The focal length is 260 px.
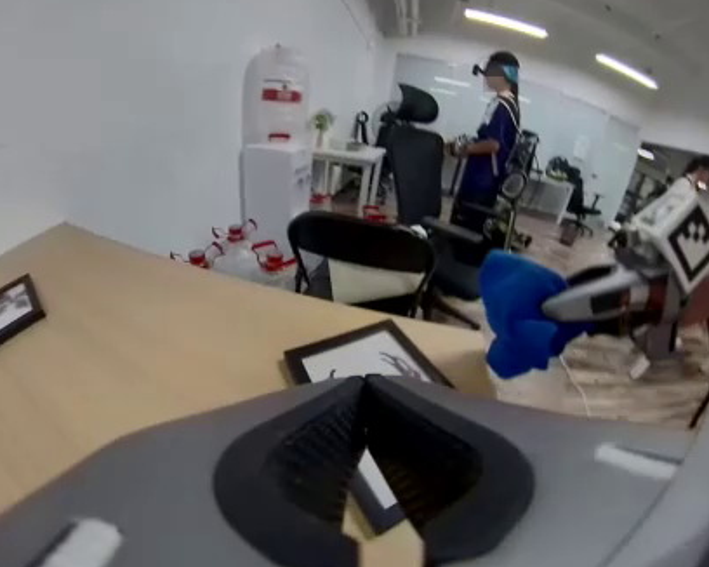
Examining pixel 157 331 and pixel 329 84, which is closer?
pixel 157 331

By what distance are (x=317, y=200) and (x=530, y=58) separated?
4.789 metres

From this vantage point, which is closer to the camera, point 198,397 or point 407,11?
point 198,397

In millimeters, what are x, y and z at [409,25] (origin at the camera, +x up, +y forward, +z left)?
(4343, 3142, -947)

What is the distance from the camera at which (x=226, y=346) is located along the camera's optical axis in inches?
11.84

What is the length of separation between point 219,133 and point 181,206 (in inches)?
15.23

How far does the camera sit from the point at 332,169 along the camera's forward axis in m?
2.742

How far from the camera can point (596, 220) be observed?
3807 millimetres

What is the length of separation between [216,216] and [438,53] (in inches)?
192.83

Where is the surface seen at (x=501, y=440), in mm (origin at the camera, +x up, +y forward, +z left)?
(-40, 56, -36)

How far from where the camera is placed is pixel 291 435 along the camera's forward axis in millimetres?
66

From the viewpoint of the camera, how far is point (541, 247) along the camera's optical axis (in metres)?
2.833

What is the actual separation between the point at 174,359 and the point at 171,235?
2.811 feet

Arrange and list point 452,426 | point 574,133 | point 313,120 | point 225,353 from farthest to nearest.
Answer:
point 574,133
point 313,120
point 225,353
point 452,426

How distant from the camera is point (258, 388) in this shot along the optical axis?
10.37 inches

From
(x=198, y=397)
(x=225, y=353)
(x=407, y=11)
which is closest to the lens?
(x=198, y=397)

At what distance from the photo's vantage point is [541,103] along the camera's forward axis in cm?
334.0

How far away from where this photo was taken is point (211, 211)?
109.7 cm

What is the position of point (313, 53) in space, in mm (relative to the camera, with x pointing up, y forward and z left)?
(1753, 1541, 318)

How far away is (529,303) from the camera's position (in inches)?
9.18

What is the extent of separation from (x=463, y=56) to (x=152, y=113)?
5.062 m

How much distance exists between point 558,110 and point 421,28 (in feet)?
9.402

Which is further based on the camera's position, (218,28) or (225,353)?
(218,28)
